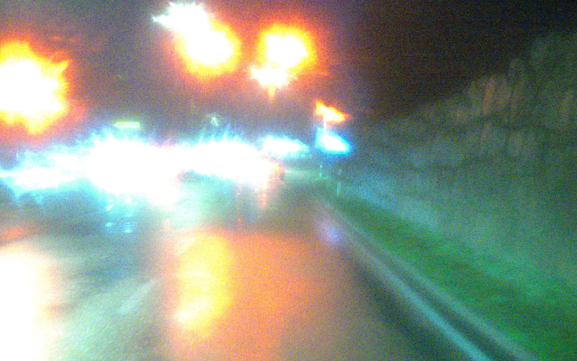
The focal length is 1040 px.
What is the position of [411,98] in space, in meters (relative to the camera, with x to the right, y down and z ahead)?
(5.95, -3.94, 50.61)

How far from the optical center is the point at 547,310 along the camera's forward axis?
384 inches

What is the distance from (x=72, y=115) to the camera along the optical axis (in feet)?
181

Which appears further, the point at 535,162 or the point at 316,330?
the point at 535,162

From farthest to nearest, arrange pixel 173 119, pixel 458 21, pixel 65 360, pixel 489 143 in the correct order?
pixel 173 119 → pixel 458 21 → pixel 489 143 → pixel 65 360

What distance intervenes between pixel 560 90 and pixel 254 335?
497 cm

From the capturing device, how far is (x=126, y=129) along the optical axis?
5572 cm

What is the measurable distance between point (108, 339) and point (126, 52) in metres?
47.8

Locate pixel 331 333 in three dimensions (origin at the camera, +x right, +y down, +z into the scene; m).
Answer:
(0.38, 1.31, 9.02)

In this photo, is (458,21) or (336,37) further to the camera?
(336,37)

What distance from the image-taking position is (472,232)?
15.8 m

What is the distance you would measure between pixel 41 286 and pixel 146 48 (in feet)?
147

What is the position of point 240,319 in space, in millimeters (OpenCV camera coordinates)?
(-452, 1296, 9857)

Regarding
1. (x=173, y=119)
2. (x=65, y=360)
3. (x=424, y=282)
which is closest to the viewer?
(x=65, y=360)

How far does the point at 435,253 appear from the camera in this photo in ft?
50.6

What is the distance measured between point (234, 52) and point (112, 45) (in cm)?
1154

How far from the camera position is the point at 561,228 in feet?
37.1

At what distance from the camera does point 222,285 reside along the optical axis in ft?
41.2

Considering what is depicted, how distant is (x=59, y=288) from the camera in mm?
12025

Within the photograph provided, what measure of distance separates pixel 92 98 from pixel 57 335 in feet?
156

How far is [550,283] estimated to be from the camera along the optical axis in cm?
1060

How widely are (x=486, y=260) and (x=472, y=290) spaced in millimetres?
2529
